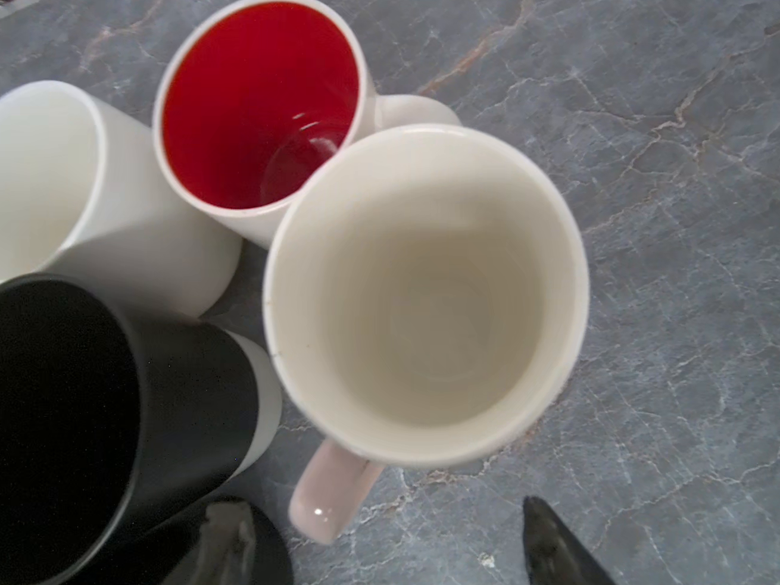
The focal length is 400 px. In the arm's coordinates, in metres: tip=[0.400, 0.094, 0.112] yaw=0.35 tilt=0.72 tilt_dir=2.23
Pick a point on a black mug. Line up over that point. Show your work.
Black mug: at (69, 480)
Where the gripper would land: (437, 458)
Offset right in the picture ≈ -0.136 m
Offset up in the picture ≈ -0.003 m
Picture right, in the arm's axes = (cos(yaw), sin(yaw)) = (cos(0.35), sin(0.35)) = (0.939, 0.343)
Picture up, in the arm's axes = (-sin(yaw), cos(yaw)) = (-0.343, 0.939)
Move = offset right · picture right + offset up · picture up = -0.136 · (0.939, 0.343) + (-0.003) · (-0.343, 0.939) = (-0.127, -0.049) m
Goal = tip + move = (0.400, 0.094) + (-0.127, -0.049) = (0.273, 0.045) m
Length of the move = √((-0.127)² + (-0.049)²) = 0.136 m
Already lined up (within 0.02 m)? 0.136 ≥ 0.02, so no
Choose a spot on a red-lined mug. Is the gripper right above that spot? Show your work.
Red-lined mug: at (267, 98)
Where the gripper would land: (437, 458)
Offset right in the picture ≈ -0.067 m
Offset up in the picture ≈ 0.152 m
Picture right, in the arm's axes = (cos(yaw), sin(yaw)) = (cos(0.35), sin(0.35)) = (0.939, 0.343)
Picture up, in the arm's axes = (-sin(yaw), cos(yaw)) = (-0.343, 0.939)
Move = offset right · picture right + offset up · picture up = -0.067 · (0.939, 0.343) + 0.152 · (-0.343, 0.939) = (-0.115, 0.120) m
Goal = tip + move = (0.400, 0.094) + (-0.115, 0.120) = (0.285, 0.214) m
Length of the move = √((-0.115)² + 0.120²) = 0.166 m
Lined up (within 0.02 m)? 0.166 ≥ 0.02, so no
